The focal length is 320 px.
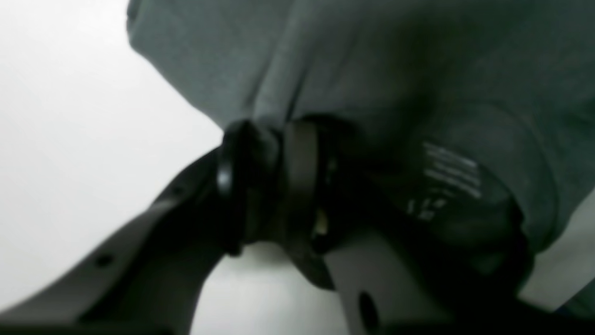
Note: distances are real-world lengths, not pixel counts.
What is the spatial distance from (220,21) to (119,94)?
0.169 feet

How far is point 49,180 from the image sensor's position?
129 mm

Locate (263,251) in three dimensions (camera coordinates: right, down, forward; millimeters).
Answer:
(-18, 43, 166)

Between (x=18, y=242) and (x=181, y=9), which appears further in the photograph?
(x=18, y=242)

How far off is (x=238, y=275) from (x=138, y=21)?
0.13 m

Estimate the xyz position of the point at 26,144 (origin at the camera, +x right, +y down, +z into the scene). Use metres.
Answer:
(-0.110, -0.009, 0.121)

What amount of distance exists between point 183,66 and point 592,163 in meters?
0.17

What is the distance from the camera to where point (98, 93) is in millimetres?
118

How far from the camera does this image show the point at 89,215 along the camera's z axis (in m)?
0.14

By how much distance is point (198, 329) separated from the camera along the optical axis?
0.18m

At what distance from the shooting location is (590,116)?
139mm

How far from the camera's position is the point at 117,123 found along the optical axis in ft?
0.41

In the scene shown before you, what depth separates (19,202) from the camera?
131 millimetres

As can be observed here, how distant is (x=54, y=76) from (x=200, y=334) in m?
0.15

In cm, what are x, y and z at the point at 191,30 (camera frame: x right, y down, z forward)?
(-3.5, -4.5, 10.3)

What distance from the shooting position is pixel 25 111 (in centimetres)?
11.6

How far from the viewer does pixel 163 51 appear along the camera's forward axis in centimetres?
10.5

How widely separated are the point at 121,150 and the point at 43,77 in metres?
0.04

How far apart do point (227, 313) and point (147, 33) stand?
15.1 centimetres

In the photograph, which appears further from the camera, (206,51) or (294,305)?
(294,305)

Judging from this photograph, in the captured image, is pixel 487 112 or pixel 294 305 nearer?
pixel 487 112
